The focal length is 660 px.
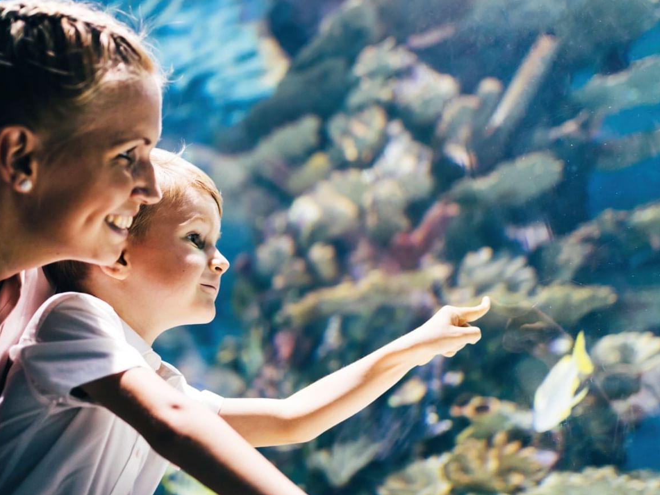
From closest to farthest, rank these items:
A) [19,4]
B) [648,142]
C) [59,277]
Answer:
1. [19,4]
2. [59,277]
3. [648,142]

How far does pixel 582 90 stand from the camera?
2.19 m

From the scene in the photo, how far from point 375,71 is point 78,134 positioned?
91.4 inches

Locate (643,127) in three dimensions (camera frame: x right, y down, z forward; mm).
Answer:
(983, -376, 2088)

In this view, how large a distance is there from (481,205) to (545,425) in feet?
2.59

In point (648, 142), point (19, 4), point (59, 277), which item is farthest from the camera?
point (648, 142)

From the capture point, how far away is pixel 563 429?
213 centimetres

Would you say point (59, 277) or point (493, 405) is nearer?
point (59, 277)

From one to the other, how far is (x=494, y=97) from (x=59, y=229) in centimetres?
205

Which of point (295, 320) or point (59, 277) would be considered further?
point (295, 320)

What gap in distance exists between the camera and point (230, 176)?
2915mm

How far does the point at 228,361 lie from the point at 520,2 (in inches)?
70.9

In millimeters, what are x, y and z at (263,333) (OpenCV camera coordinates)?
(-277, 357, 2764)

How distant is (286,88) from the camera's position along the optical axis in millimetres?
2960

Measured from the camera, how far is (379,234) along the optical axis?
8.61 ft

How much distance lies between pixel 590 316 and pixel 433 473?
2.62 feet

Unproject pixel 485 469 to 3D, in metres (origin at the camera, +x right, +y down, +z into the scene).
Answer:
(0.54, 0.78, 2.33)

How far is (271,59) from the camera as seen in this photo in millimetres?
3014

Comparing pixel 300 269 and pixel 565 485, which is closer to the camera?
pixel 565 485

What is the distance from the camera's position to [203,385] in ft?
9.33

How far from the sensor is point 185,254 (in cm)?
82

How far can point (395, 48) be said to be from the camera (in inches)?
105

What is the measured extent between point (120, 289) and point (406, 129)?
79.6 inches
